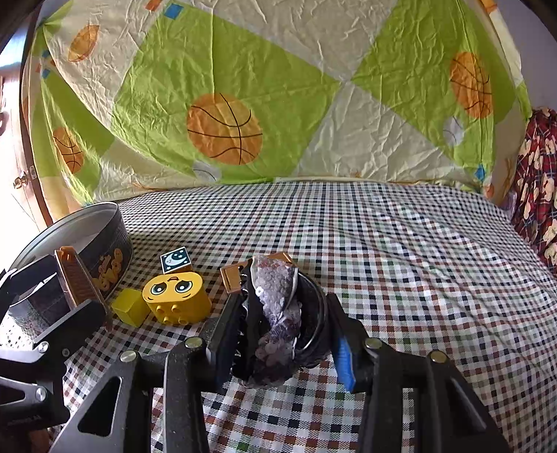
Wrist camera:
(1) Quick one: depth of pixel (219, 70)?
Solution: Approximately 0.35 m.
(2) What's the distance to pixel (439, 201) from the camera position?
Solution: I'd estimate 0.35 m.
(3) For pixel (223, 301) and pixel (274, 417), which is farther from the camera?
Solution: Pixel (223, 301) is the farther one.
(4) If you measured straight from pixel (274, 417) to pixel (219, 70) with a ruler, what would you get?
Solution: It comes to 0.50 m.
(5) Please verify whether the lens is less than 0.04 m from pixel (316, 298). (Y/N)
Solution: N
